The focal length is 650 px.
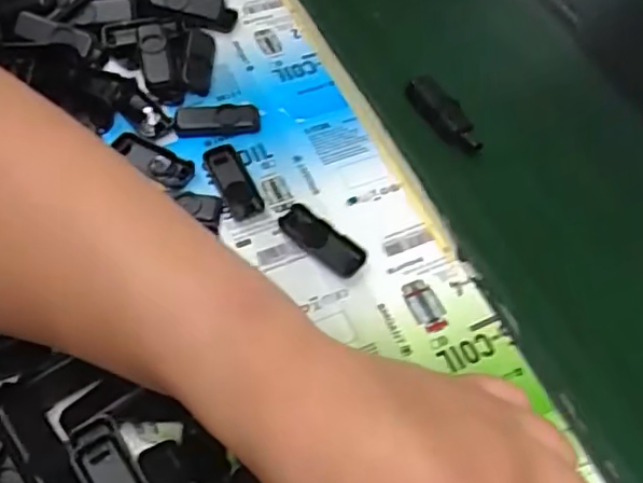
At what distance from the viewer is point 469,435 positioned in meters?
0.194

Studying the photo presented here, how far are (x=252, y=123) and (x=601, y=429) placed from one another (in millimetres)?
258

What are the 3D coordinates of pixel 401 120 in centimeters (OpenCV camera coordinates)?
(4.9, -7.4, 39.6)

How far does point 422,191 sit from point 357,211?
0.132 ft

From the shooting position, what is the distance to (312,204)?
0.322 meters

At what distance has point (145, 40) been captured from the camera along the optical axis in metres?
0.363

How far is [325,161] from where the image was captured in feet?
1.131

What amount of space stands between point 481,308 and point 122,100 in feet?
0.707

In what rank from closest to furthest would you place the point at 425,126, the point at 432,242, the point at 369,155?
the point at 432,242 < the point at 369,155 < the point at 425,126

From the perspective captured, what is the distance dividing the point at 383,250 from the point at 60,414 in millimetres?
159

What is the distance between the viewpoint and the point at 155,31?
1.212ft

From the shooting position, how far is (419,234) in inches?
12.60

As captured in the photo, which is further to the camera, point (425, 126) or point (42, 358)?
point (425, 126)

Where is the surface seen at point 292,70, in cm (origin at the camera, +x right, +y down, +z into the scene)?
(-1.7, -10.0, 37.9)

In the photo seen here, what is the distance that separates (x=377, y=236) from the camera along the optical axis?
31.8cm

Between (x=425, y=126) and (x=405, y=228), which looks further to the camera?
(x=425, y=126)

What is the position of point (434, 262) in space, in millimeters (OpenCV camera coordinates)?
(54, 10, 311)

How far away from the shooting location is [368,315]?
0.296 m

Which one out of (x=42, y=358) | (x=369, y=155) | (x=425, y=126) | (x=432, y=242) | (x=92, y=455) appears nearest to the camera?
(x=92, y=455)

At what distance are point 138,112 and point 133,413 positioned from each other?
16.7 cm

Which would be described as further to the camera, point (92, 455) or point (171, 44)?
point (171, 44)

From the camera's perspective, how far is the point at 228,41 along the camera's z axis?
389 millimetres
